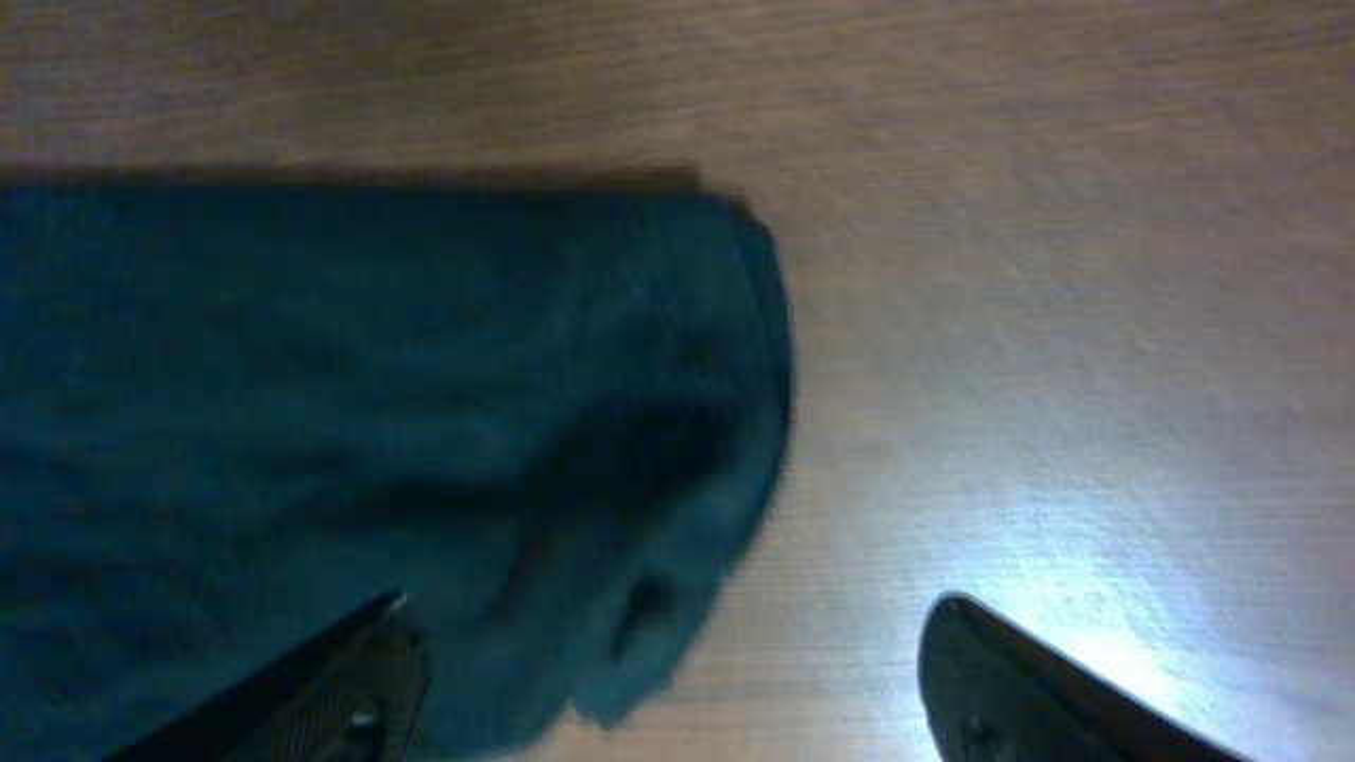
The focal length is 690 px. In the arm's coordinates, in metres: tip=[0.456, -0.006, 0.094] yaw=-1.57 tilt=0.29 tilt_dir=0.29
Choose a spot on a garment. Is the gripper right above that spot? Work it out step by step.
Garment: at (365, 392)
Spot straight below the gripper: (703, 449)
Offset right in the picture ~ -0.100 m
Offset up in the picture ~ 0.015 m
Picture right, in the arm's axes = (cos(yaw), sin(yaw)) = (cos(-1.57), sin(-1.57)) = (0.001, -1.000)
Picture up, in the arm's axes = (-sin(yaw), cos(yaw)) = (1.000, 0.001)
Move = offset right * picture right + offset up * picture up = -0.100 * (0.001, -1.000) + 0.015 * (1.000, 0.001) = (0.015, 0.100) m
Goal = tip + move = (0.456, -0.006) + (0.015, 0.100) = (0.471, 0.094) m
Length of the move = sqrt(0.015**2 + 0.100**2) = 0.101 m
Lined up (within 0.02 m)? 0.101 >= 0.02, so no
